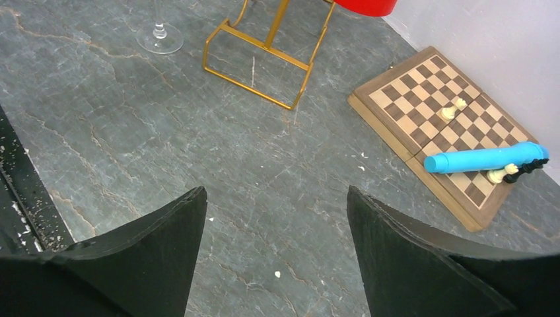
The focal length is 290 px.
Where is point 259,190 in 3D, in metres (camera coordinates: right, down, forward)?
(-0.025, 0.039, 0.366)

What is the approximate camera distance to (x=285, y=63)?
49.3 cm

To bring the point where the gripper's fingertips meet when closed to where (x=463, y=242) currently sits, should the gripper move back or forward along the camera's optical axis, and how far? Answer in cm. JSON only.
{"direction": "back", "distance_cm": 7.2}

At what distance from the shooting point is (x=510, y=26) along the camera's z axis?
1.683 ft

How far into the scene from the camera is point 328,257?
34.9 cm

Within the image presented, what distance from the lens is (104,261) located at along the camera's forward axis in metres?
0.063

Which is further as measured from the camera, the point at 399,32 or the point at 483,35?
the point at 399,32

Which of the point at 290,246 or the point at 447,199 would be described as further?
the point at 447,199

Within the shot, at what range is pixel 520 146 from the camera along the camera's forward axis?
0.459 meters

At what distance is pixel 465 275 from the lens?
0.182ft

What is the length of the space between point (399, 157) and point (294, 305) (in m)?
0.284

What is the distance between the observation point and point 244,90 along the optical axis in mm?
439

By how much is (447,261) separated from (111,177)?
1.136 feet

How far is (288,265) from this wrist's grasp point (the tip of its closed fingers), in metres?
0.211

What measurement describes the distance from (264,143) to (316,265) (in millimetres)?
174

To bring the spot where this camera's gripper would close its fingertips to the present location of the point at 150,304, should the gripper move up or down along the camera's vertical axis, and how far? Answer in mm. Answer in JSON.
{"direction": "down", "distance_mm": 27}

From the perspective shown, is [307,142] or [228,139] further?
[307,142]

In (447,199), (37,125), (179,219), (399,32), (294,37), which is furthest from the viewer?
(399,32)

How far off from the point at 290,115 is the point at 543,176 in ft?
1.694

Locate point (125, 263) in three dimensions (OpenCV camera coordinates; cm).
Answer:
(-3.9, 2.6, 7.2)

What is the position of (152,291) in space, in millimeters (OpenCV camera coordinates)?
(-39, 40, 87)

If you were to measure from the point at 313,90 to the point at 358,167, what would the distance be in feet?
0.498

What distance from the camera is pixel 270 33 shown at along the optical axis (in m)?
0.405

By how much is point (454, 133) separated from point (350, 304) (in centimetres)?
34.8

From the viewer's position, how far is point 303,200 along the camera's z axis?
37.7 cm

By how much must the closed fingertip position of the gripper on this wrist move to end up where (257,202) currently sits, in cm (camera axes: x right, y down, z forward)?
(-2.5, 3.6, 20.8)

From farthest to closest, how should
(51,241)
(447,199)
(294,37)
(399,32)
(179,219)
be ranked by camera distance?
1. (399,32)
2. (294,37)
3. (447,199)
4. (51,241)
5. (179,219)
